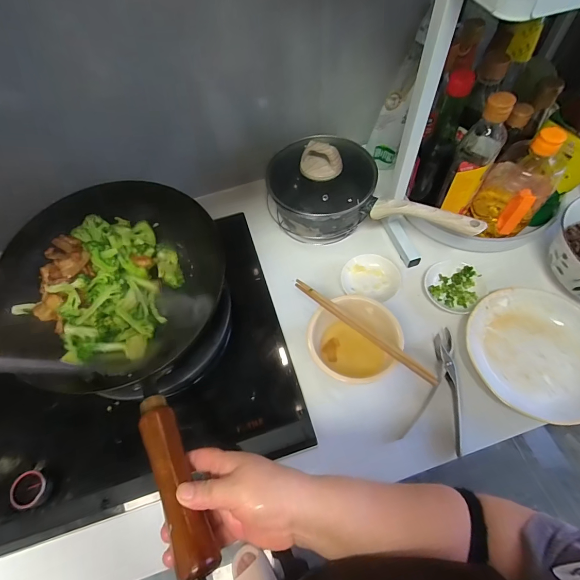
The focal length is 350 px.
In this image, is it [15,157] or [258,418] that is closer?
[258,418]

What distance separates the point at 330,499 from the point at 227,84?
65.9 cm

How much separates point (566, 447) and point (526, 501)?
0.297 metres

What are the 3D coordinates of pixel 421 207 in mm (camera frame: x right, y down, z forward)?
(198, -125, 523)

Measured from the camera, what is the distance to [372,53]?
581mm

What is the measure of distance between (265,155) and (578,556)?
2.224 ft

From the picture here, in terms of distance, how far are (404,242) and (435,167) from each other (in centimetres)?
13.0

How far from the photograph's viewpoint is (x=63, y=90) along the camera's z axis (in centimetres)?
58.5

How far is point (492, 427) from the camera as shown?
18.38 inches

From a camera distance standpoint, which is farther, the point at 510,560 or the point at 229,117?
the point at 229,117

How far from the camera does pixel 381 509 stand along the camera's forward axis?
0.291 metres

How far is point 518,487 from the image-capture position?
41.13 inches

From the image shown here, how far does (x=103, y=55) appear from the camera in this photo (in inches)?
22.83

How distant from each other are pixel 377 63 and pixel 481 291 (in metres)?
0.423

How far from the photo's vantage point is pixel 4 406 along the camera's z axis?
633mm

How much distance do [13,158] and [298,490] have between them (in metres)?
0.807

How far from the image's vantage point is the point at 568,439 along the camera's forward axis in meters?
1.188

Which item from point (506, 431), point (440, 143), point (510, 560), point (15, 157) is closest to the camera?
point (510, 560)

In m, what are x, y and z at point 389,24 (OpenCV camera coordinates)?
(0.157, -0.417, 0.545)

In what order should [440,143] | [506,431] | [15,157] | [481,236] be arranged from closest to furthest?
1. [506,431]
2. [440,143]
3. [481,236]
4. [15,157]

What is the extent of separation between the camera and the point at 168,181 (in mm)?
654

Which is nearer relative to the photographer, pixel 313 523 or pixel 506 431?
pixel 313 523

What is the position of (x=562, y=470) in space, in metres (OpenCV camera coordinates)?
(0.908, 0.599, 1.153)
